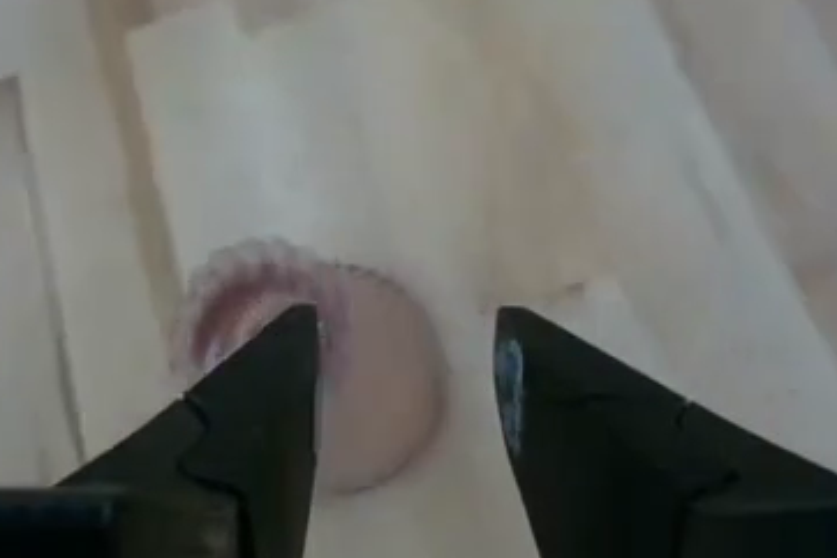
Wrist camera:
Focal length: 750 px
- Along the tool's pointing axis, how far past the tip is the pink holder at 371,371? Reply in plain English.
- The forward offset of the pink holder at 371,371 from the gripper's fingertips along the approach axis is 10.2 cm.
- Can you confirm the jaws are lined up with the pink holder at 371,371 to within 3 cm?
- Nope
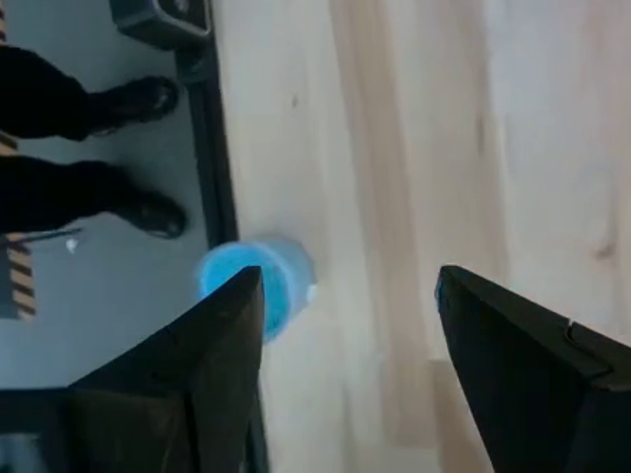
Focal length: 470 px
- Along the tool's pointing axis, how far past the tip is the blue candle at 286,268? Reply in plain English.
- The forward offset of the blue candle at 286,268 from the gripper's fingertips along the approach axis is 10.0 cm.
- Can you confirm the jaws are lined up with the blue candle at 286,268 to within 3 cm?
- Nope
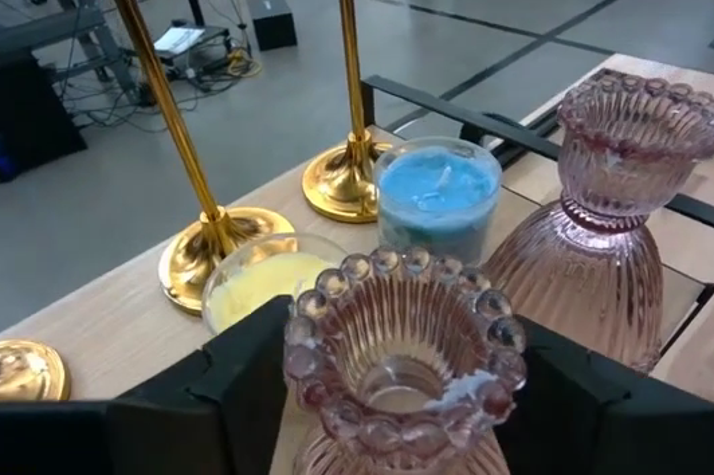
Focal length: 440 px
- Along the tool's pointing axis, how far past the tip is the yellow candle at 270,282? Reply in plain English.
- The forward offset of the yellow candle at 270,282 from the gripper's fingertips along the approach axis is 4.4 cm.
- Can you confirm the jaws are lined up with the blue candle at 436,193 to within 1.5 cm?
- Nope
